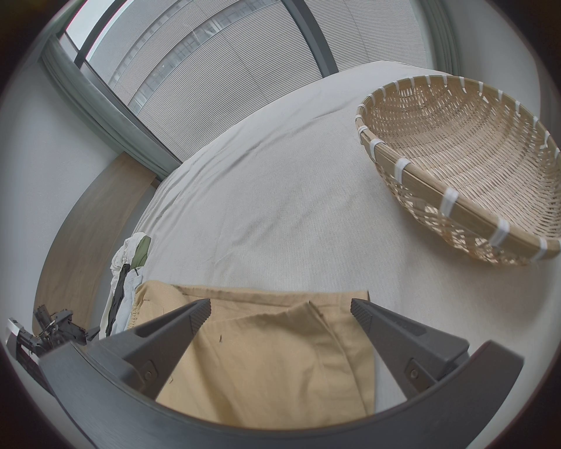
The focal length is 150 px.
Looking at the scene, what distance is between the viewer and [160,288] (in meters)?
0.21

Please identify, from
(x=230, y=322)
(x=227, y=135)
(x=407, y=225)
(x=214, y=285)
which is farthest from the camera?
(x=227, y=135)

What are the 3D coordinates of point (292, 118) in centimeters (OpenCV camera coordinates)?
(3.9, -32.8, 40.3)

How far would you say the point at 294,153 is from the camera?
0.916ft

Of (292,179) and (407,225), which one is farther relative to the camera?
(292,179)

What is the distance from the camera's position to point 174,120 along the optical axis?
33.94 inches

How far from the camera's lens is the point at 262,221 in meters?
0.22

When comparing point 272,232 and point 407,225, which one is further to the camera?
point 272,232

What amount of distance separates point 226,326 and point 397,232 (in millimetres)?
213

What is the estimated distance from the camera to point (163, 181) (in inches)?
41.66

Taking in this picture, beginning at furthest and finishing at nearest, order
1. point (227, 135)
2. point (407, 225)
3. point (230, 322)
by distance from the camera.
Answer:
point (227, 135)
point (230, 322)
point (407, 225)

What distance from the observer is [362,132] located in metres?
0.11

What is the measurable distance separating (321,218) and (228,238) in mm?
151

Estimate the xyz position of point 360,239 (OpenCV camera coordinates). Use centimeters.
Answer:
(7.9, 1.4, 13.6)

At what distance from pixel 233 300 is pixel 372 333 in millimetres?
156

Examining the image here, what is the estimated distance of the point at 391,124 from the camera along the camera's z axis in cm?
16.0

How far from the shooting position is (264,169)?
0.987ft

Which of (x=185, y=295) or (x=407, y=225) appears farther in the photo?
(x=185, y=295)

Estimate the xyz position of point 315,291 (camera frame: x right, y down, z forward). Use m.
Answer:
(0.033, 0.061, 0.132)

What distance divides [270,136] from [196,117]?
941 mm

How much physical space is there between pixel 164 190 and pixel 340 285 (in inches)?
45.27

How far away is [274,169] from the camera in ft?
0.93

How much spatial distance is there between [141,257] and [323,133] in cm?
69.2
